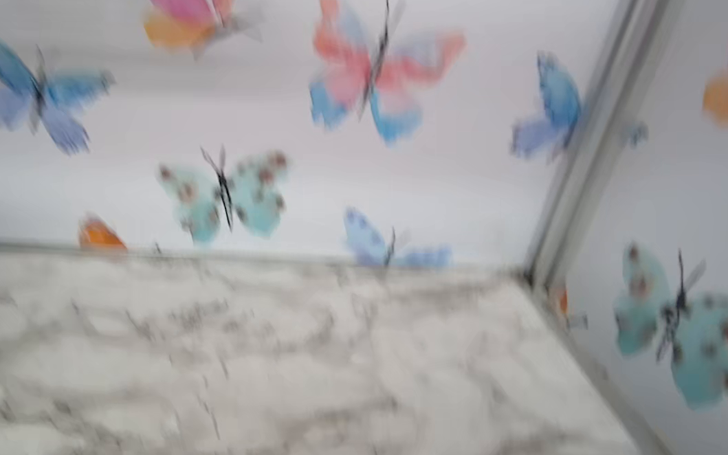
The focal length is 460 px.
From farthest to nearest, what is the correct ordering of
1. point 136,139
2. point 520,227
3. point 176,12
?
point 520,227
point 136,139
point 176,12

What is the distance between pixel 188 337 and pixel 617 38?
1.511 ft

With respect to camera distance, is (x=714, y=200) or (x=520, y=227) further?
(x=520, y=227)

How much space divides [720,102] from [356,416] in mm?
360

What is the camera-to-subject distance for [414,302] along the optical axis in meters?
0.485

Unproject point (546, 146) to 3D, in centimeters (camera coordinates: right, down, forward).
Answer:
(17.7, -7.3, 53.4)

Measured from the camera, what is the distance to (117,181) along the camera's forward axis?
0.471 meters

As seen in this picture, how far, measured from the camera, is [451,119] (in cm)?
50.5

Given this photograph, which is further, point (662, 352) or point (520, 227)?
point (520, 227)

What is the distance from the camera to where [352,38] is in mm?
455

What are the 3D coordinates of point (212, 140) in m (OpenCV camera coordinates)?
(-0.159, -0.085, 0.471)

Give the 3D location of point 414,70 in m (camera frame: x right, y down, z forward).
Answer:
(0.042, -0.137, 0.478)

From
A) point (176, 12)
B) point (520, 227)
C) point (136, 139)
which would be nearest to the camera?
point (176, 12)

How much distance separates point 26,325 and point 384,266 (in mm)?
371

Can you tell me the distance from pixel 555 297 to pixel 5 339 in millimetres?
569

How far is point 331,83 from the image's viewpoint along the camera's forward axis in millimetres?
469

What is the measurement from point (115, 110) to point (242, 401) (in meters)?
0.304

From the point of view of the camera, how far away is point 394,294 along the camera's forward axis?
1.613ft

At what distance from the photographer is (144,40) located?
1.376ft

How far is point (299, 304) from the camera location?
0.452 m

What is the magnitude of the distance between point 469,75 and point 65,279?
442 millimetres

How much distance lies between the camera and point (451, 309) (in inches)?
19.16
